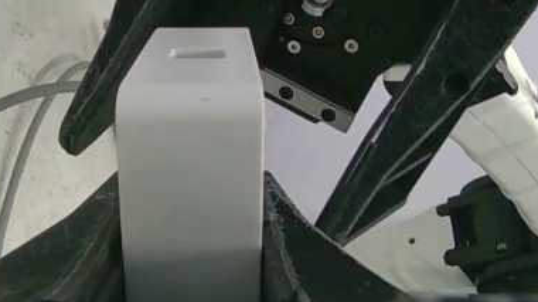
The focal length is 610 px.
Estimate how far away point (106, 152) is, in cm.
58.8
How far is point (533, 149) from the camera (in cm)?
38.7
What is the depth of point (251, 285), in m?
0.099
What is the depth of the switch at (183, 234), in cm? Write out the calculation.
True span ≈ 2.2 cm
Edges: (122, 234), (261, 234)
Span in pixels = 261 − 122 = 139 px
Depth = focal length × true span / span in pixels = 610 × 2.2 / 139 = 9.7 cm
